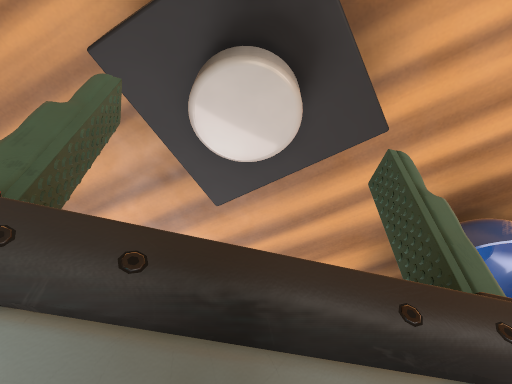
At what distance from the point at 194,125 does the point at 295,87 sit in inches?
2.21

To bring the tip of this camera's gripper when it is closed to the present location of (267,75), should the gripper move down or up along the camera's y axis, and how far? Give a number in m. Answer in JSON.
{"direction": "up", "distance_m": 0.032}

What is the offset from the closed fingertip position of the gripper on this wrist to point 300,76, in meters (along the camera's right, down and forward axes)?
(0.025, -0.042, 0.052)

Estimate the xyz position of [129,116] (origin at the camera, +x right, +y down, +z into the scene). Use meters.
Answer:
(-0.101, -0.060, 0.286)

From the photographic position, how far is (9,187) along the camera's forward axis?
3.18 inches

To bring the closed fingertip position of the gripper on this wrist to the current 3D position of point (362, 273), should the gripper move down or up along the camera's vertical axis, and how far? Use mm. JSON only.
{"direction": "down", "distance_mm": 40}

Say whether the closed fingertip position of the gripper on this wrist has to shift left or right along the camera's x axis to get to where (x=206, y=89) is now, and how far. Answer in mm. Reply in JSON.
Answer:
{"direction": "left", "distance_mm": 25}

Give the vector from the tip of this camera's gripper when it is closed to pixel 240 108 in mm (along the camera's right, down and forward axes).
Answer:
(-8, -19, 33)

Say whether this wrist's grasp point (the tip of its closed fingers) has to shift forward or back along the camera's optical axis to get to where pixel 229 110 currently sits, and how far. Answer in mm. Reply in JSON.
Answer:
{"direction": "forward", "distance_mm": 33}

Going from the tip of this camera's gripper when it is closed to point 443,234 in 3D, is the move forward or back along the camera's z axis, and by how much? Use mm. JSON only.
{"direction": "back", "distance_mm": 39}

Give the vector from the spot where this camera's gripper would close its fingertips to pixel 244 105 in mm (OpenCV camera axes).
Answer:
(-6, -20, 31)

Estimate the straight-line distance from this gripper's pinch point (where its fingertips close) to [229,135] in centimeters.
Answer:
4.5

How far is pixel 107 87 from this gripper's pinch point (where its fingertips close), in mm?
59

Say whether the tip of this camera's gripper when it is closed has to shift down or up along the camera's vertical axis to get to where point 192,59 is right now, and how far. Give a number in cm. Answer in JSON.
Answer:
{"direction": "up", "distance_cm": 4.9}

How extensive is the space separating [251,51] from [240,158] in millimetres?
57

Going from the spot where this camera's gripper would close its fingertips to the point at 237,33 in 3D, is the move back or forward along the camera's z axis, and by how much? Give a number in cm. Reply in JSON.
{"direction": "forward", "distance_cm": 3.9}

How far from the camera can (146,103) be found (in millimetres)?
215

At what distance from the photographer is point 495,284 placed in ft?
0.329

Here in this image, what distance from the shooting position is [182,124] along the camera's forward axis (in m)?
0.223

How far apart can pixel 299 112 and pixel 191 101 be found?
55 mm
